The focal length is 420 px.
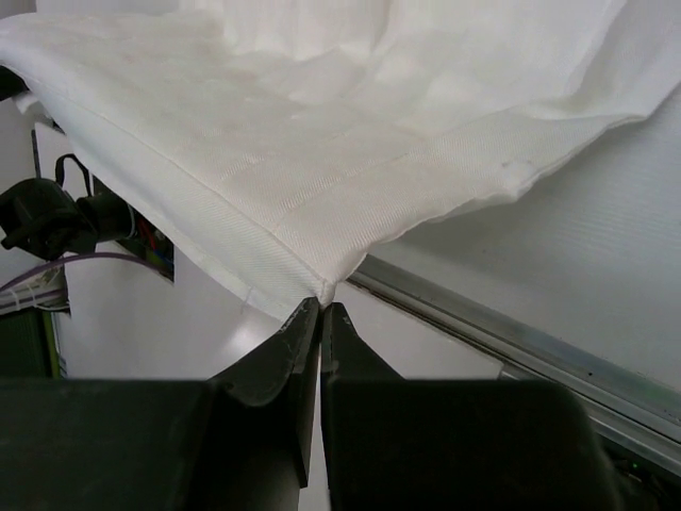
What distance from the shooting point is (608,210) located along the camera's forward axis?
0.812 feet

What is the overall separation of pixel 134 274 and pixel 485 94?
0.553 meters

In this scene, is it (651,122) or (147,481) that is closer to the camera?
(147,481)

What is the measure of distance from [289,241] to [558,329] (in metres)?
0.221

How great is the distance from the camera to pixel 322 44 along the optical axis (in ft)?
1.051

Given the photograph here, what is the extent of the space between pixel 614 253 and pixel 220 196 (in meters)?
0.232

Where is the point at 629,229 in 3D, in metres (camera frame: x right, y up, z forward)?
(0.171, 0.019, 0.244)

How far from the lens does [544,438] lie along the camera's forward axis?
32 millimetres

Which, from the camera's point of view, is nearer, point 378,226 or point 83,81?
point 378,226

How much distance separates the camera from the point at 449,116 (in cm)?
26.3

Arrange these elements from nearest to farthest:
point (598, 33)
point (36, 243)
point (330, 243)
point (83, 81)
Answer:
point (330, 243) < point (598, 33) < point (83, 81) < point (36, 243)

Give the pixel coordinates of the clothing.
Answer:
[309,160]

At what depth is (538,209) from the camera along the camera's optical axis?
27.0 centimetres

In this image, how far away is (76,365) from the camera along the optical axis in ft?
2.997

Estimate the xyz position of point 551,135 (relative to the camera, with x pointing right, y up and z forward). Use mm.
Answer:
(114, 68, 224)

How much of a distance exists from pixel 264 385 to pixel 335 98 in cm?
26.3

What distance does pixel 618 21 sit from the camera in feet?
0.711

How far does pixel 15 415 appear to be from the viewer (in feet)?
0.107
